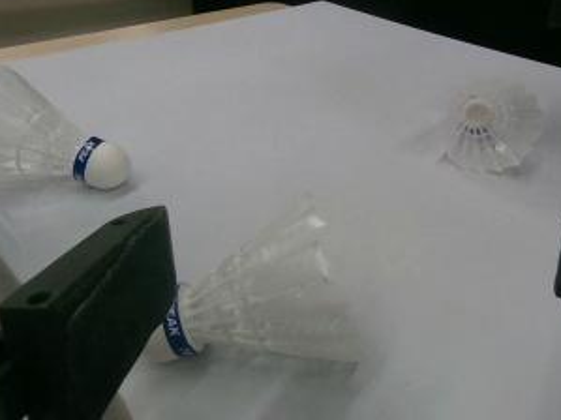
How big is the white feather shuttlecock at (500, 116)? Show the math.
Physical size ~ 6.5 cm
Endpoints: (476, 171), (516, 83)
Size in pixels = sqrt((516 - 476)**2 + (171 - 83)**2) = 97 px
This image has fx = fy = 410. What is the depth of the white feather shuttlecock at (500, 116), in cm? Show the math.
Distance from the camera = focal length * physical size / size in pixels = 410 * 6.5 / 97 = 27.5 cm
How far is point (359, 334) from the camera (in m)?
0.17
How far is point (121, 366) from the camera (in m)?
0.07
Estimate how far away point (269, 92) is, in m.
0.35
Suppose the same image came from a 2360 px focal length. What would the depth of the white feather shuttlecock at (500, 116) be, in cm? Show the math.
Distance from the camera = focal length * physical size / size in pixels = 2360 * 6.5 / 97 = 158.1 cm
